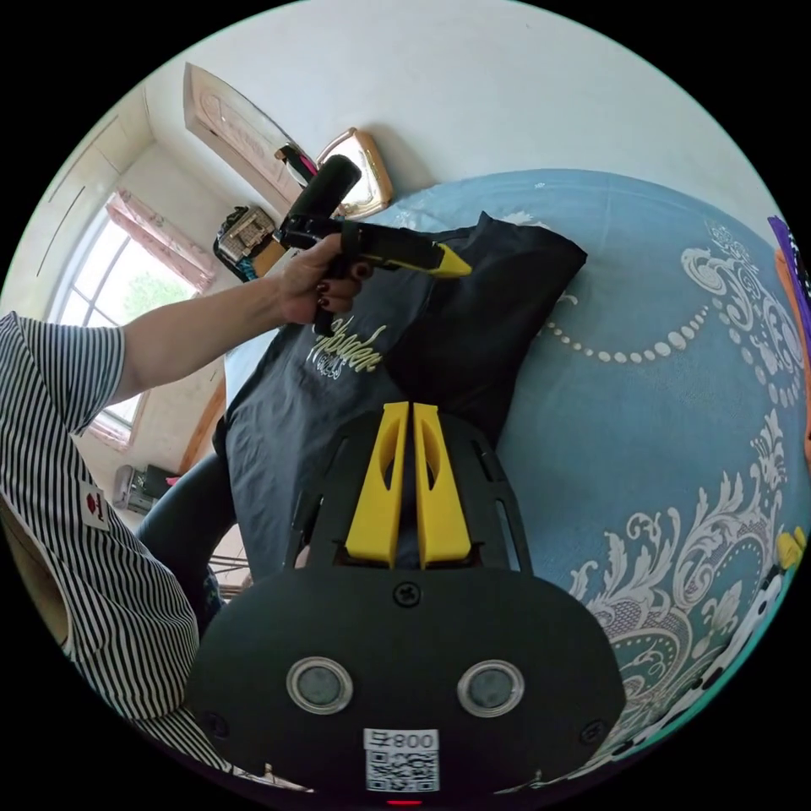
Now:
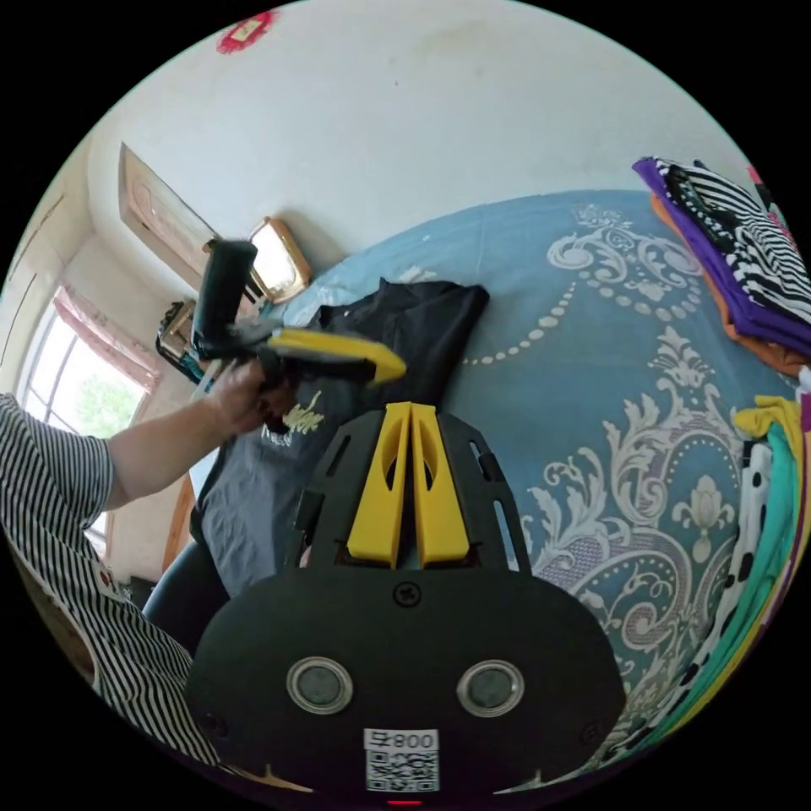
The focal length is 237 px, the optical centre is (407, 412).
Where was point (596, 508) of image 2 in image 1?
[656, 576]
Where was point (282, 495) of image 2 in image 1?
[316, 437]
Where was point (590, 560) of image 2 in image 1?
[626, 625]
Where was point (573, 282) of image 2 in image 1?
[705, 306]
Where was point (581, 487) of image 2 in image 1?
[654, 551]
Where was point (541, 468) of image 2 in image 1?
[628, 515]
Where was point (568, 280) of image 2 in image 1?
[701, 301]
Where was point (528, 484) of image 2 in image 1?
[608, 527]
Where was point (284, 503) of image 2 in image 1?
[316, 447]
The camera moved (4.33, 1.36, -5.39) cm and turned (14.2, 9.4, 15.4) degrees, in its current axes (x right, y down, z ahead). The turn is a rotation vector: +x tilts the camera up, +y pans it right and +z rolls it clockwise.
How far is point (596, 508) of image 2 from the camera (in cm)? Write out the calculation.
In image 1: (656, 576)
Lens distortion: too large to triangulate
Depth by eye ≈ 13.9 cm
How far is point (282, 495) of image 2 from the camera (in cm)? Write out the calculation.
In image 1: (316, 437)
Lens distortion: too large to triangulate
Depth by eye ≈ 31.2 cm
